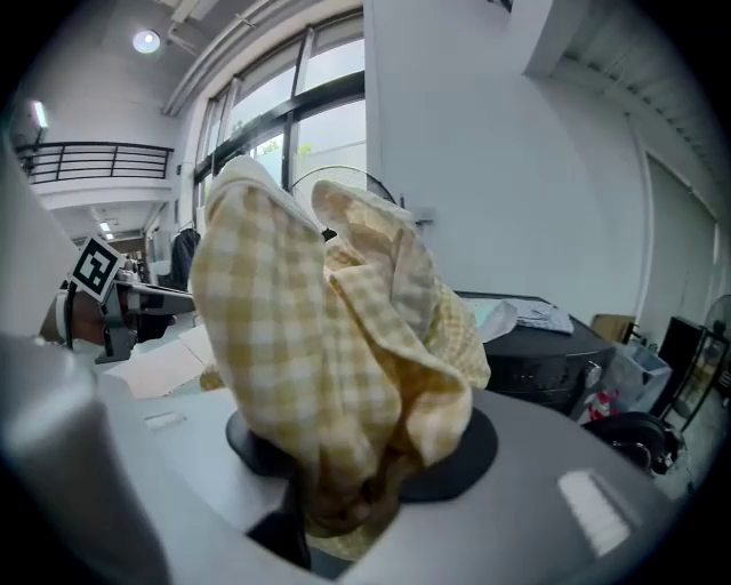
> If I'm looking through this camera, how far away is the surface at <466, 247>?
Roughly 91.5 centimetres.
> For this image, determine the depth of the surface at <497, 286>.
It's 89.2 centimetres away.
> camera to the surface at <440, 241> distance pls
Approximately 96.6 centimetres.
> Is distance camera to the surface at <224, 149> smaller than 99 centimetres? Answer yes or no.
no
